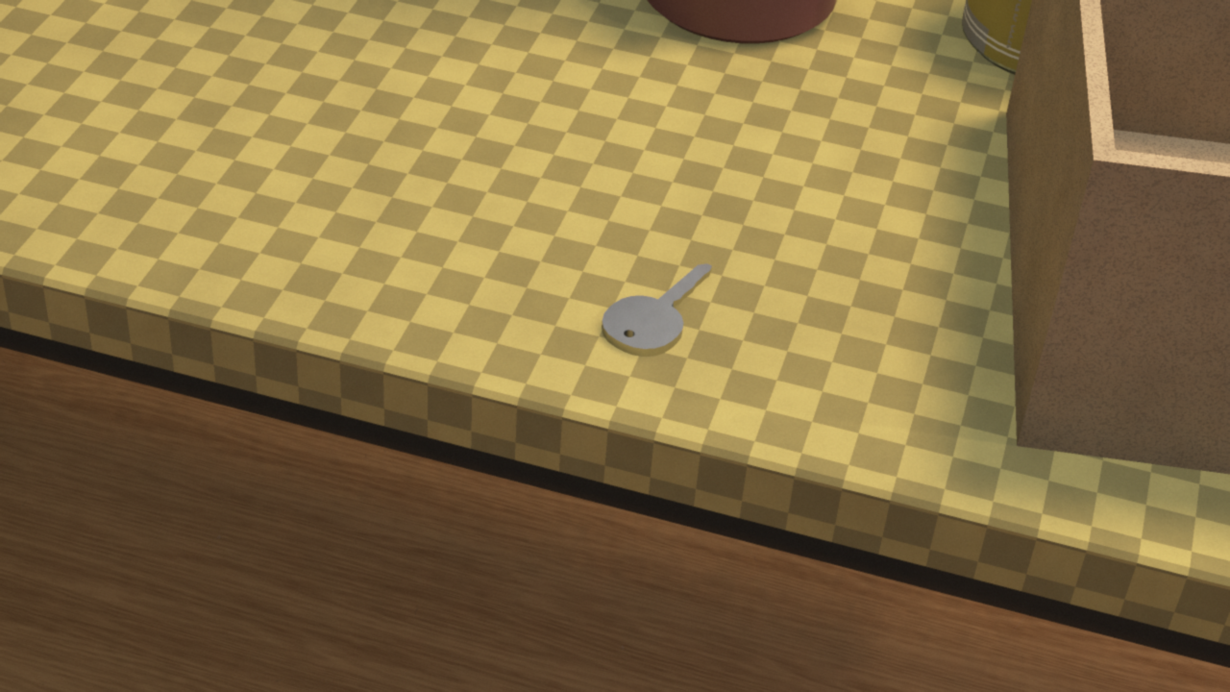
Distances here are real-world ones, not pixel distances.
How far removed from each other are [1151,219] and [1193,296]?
34mm

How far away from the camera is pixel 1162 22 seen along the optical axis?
0.79 metres

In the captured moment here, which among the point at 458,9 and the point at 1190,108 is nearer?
the point at 1190,108

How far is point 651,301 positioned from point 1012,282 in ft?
0.45

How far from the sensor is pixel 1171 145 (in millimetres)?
820

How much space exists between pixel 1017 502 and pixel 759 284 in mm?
133

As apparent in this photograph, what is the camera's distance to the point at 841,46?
2.841 feet

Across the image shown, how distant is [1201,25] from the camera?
2.591 ft

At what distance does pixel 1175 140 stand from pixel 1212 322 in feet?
0.66

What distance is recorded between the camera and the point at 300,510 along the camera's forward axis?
172.8cm

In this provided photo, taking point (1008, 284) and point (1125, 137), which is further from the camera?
point (1125, 137)

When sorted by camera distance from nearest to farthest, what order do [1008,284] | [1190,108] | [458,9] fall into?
[1008,284], [1190,108], [458,9]

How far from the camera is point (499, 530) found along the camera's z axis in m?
1.73

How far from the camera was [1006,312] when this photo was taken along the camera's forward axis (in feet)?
2.42

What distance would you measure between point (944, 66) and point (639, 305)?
0.21 meters

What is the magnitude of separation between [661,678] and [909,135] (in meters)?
0.87

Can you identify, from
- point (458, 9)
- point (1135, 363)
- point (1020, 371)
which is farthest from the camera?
point (458, 9)

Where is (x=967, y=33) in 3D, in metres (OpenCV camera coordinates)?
(0.151, -0.134, 0.868)

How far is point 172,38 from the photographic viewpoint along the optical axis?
83.9cm

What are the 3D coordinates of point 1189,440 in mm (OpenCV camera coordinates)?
(191, 32, 674)

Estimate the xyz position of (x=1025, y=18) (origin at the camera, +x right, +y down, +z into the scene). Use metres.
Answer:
(0.170, -0.135, 0.835)

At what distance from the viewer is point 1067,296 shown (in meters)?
0.64
